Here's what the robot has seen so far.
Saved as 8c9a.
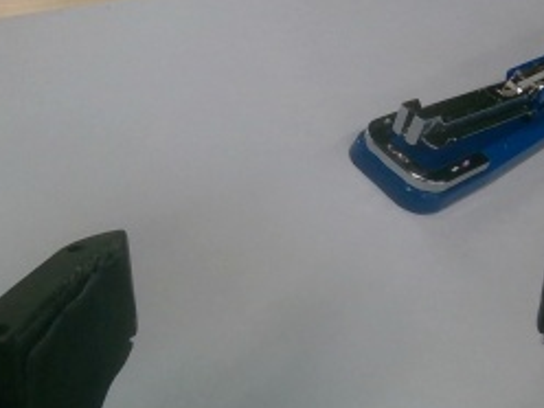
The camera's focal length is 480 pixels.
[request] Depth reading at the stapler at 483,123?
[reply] 24.1 cm
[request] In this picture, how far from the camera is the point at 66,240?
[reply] 19.4 cm
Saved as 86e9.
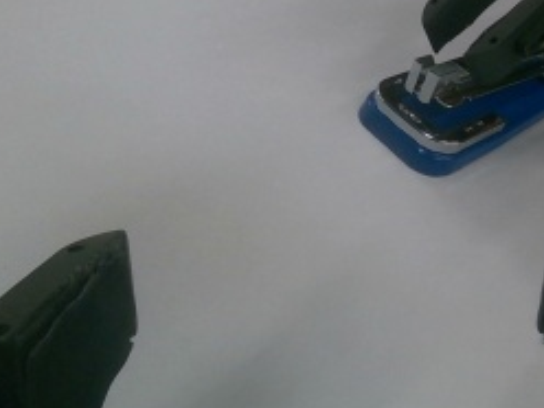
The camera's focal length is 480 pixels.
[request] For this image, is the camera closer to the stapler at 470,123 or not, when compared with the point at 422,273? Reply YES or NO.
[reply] NO
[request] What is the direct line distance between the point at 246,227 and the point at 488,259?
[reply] 9.8 cm
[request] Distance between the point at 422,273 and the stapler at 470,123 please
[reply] 8.3 cm
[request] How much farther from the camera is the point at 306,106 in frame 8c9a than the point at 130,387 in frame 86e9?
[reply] 13.5 cm
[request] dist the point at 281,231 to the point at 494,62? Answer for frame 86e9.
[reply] 12.5 cm
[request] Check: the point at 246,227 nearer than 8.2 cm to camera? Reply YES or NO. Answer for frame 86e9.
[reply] NO
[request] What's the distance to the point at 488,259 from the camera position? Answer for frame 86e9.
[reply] 18.9 cm
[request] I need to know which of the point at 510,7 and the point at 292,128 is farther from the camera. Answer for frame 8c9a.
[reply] The point at 510,7
